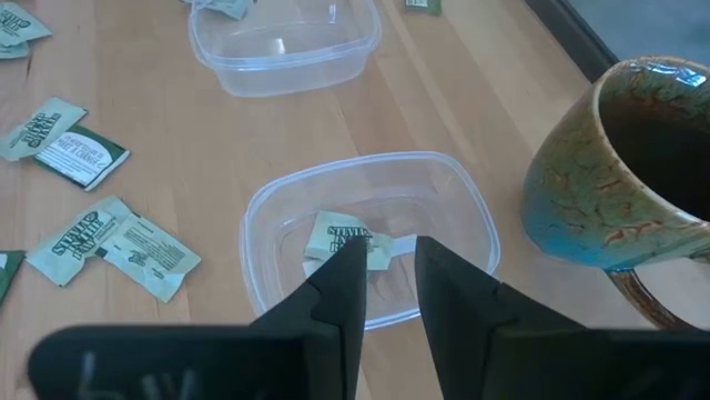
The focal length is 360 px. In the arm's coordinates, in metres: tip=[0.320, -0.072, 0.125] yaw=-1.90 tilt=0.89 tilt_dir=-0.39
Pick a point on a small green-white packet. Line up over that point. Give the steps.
Small green-white packet: pixel (82, 156)
Going straight down, the gripper lands at: (357, 336)
Offset right in the picture ≈ -0.205 m
Offset up in the picture ≈ 0.120 m
Picture right, in the arm's axes = (cos(yaw), sin(yaw)) = (cos(-1.90), sin(-1.90)) = (-0.323, -0.946)
Picture up, in the arm's axes = (-sin(yaw), cos(yaw)) = (0.946, -0.323)
Move = offset right × picture right + offset up × picture up = -0.205 × (-0.323, -0.946) + 0.120 × (0.946, -0.323) = (0.180, 0.155) m
New position = tip + move = (0.320, -0.072) + (0.180, 0.155) = (0.500, 0.083) m
Length of the move = √(0.180² + 0.155²) = 0.238 m
Already lined up (within 0.02 m)? 0.238 ≥ 0.02, so no
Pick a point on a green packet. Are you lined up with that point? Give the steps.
Green packet: pixel (20, 27)
Going straight down, the gripper lands at: (357, 336)
Offset right in the picture ≈ -0.297 m
Offset up in the picture ≈ 0.246 m
Picture right, in the arm's axes = (cos(yaw), sin(yaw)) = (cos(-1.90), sin(-1.90)) = (-0.323, -0.946)
Picture up, in the arm's axes = (-sin(yaw), cos(yaw)) = (0.946, -0.323)
Move = offset right × picture right + offset up × picture up = -0.297 × (-0.323, -0.946) + 0.246 × (0.946, -0.323) = (0.329, 0.202) m
New position = tip + move = (0.320, -0.072) + (0.329, 0.202) = (0.649, 0.130) m
Length of the move = √(0.329² + 0.202²) = 0.386 m
Lined up (within 0.02 m)? 0.386 ≥ 0.02, so no
